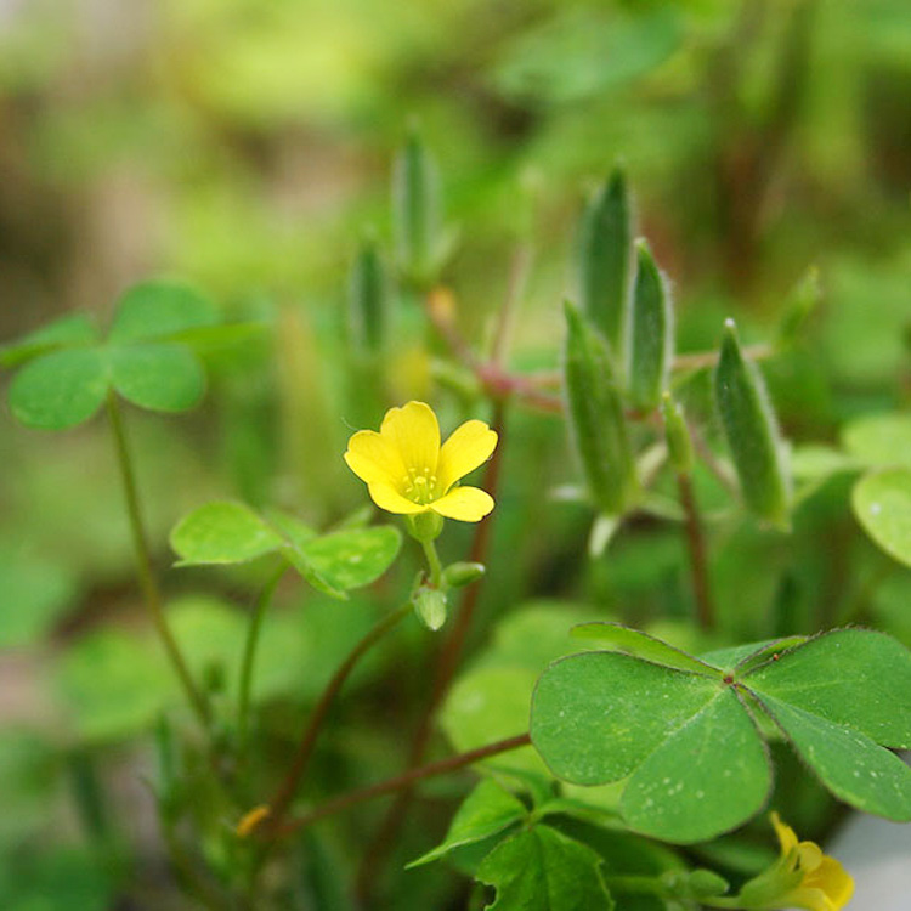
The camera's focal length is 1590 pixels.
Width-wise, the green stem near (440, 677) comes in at 0.1 centimeters.
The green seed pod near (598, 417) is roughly 0.4 centimeters across.
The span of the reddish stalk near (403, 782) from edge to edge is 0.1 centimeters.
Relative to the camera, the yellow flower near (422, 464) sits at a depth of 10.2 centimeters.
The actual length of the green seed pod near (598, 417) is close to 1.5 centimeters.
